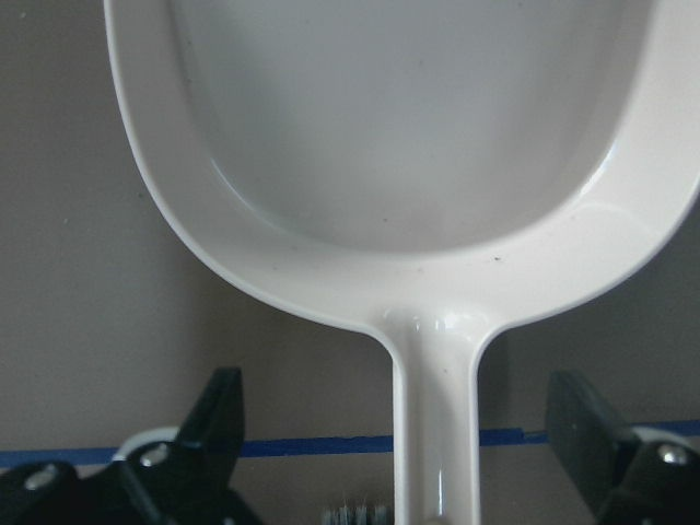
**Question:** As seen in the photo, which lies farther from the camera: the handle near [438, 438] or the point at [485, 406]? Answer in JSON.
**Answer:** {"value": "point at [485, 406]"}

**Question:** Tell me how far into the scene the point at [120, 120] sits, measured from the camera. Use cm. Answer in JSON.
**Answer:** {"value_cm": 21.4}

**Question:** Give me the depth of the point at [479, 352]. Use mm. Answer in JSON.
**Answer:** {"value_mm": 197}

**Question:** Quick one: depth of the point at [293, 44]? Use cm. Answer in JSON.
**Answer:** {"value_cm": 20.9}

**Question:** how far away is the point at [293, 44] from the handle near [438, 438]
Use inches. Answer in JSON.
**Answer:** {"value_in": 6.5}

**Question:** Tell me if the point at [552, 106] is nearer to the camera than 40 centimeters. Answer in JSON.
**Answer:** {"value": true}

